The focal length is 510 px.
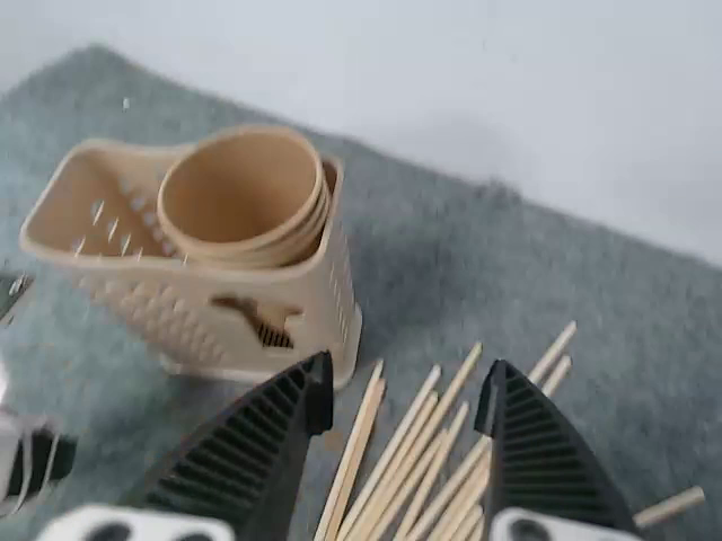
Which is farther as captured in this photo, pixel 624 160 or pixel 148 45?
pixel 148 45

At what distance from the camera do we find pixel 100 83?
55.5cm

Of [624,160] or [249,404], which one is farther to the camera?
[624,160]

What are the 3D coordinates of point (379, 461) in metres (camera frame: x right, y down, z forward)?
(0.015, 0.123, 0.322)

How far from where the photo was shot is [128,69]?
0.56 metres

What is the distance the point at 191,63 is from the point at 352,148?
0.20 meters

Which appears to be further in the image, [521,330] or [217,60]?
[217,60]

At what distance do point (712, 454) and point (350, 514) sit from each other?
8.72 inches

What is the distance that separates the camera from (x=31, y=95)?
56.0 centimetres

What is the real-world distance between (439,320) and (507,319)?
0.157 feet

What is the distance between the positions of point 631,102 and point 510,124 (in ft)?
0.28

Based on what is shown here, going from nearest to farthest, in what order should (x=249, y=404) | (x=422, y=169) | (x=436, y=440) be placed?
(x=249, y=404)
(x=436, y=440)
(x=422, y=169)

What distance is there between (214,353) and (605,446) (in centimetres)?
25.3

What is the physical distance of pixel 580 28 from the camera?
1.022ft

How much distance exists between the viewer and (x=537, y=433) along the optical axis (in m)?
0.10

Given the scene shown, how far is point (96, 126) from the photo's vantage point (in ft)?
1.72

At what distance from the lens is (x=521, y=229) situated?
0.40 m

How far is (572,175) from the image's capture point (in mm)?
394

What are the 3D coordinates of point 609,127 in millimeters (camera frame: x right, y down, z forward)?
(175, -95, 355)

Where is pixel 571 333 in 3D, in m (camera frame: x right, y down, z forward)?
(0.149, 0.047, 0.356)

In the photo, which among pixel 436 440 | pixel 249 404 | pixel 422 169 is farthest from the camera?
pixel 422 169

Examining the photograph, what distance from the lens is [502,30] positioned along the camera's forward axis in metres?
0.34

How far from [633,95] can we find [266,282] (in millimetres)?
265
